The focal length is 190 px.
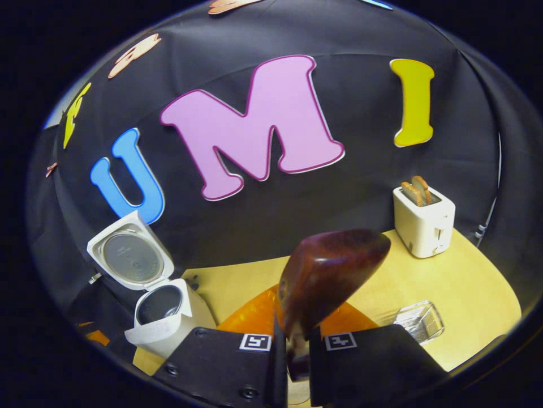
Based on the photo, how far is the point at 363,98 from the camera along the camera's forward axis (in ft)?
1.009

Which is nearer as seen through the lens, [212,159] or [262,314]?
[262,314]

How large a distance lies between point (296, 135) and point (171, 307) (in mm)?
609

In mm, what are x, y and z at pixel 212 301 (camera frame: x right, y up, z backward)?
(-219, -382, -535)

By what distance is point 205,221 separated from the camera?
19.85 inches

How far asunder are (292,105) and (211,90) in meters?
0.177

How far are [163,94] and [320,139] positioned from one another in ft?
1.293

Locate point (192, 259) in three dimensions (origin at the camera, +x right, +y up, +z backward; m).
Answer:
(-0.322, -0.248, -0.653)

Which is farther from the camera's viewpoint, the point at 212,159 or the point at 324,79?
the point at 212,159

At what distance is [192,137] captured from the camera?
0.357 meters

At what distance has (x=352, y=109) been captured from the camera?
0.327 metres

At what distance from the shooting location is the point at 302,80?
11.36 inches

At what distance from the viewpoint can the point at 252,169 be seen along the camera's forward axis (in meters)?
0.406

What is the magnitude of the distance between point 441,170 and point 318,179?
1.462 ft

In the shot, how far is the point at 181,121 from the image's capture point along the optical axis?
1.091 feet

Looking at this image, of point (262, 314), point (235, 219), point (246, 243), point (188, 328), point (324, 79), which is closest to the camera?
point (262, 314)

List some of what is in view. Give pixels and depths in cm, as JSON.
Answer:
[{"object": "wooden spoon", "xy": [326, 277], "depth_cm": 5.0}]

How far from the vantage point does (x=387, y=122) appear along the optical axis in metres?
0.340
